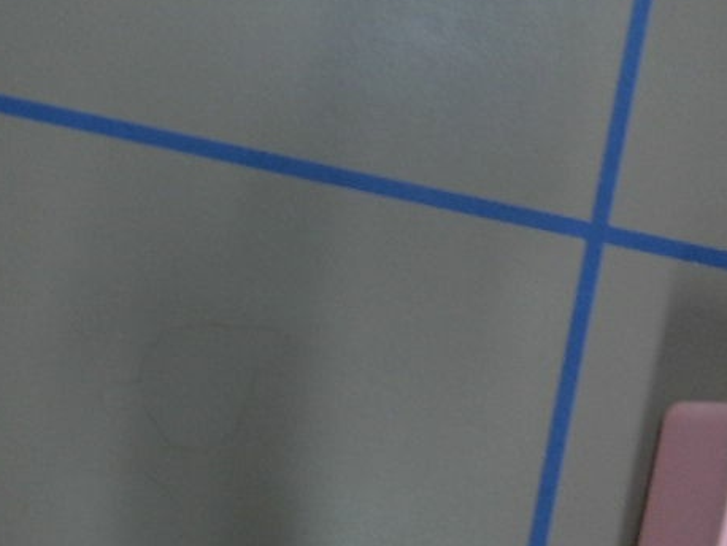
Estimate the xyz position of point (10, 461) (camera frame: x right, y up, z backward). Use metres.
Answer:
(-0.193, -0.103, -0.396)

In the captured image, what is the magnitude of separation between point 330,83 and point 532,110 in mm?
113

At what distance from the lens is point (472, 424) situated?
400 mm

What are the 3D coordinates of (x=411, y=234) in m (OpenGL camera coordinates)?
(0.027, 0.021, -0.408)

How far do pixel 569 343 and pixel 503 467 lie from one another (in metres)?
0.077

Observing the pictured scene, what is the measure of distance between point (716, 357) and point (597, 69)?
0.174m

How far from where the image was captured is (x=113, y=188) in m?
0.408

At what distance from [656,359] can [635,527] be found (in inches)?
3.65

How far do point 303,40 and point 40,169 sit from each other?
0.533ft

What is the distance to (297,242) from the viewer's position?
0.407m

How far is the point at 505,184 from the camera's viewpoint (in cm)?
41.0

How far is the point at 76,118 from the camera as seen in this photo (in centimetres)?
41.1

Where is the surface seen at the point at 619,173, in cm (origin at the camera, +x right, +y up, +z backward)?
(14.3, 5.5, -41.2)

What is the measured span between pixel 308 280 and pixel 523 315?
4.72 inches

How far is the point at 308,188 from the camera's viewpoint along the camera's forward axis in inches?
16.11

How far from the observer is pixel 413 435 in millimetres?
399

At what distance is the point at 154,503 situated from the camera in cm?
39.5

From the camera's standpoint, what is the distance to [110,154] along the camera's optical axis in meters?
0.409
